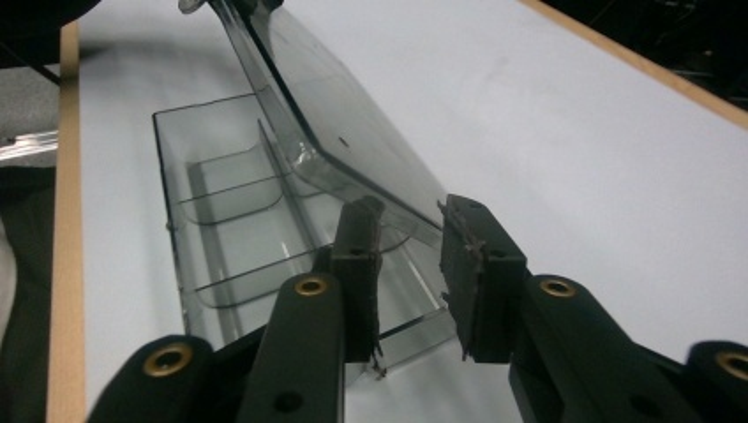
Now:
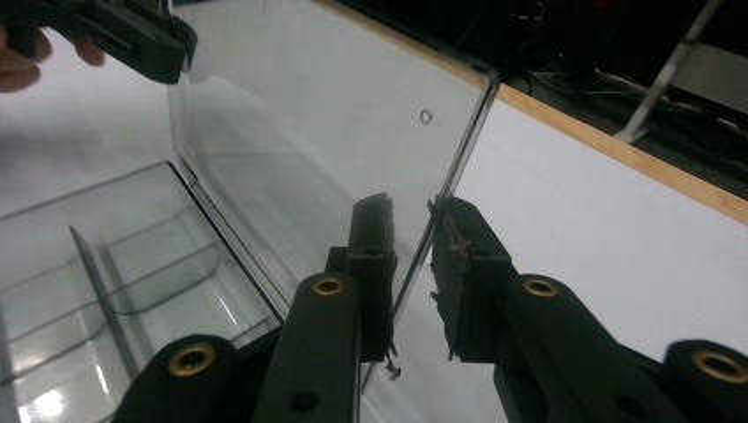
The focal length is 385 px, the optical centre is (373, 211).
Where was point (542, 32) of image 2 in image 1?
[690, 22]
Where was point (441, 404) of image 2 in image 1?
hidden
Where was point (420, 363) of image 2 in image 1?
hidden
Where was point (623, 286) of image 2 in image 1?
out of view
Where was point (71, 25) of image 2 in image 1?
moved
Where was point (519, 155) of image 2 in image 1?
[662, 130]
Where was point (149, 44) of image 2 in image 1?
moved
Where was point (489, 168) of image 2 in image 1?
[627, 136]
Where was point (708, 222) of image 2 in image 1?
out of view
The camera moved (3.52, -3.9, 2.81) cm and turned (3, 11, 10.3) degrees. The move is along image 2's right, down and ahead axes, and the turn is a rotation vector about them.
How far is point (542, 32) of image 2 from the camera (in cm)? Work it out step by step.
Same point in image 1: (690, 22)
Lens distortion: small
Without the rotation = (690, 22) rotated by (-3, -11, -10.3) degrees = (546, 26)
Disparity in y = 26 - 32 = -6 px, too small to triangulate
Estimated depth ~ 182.9 cm
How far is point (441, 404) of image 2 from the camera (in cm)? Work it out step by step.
Same point in image 1: hidden, so can't triangulate
Estimated depth ~ 18.8 cm
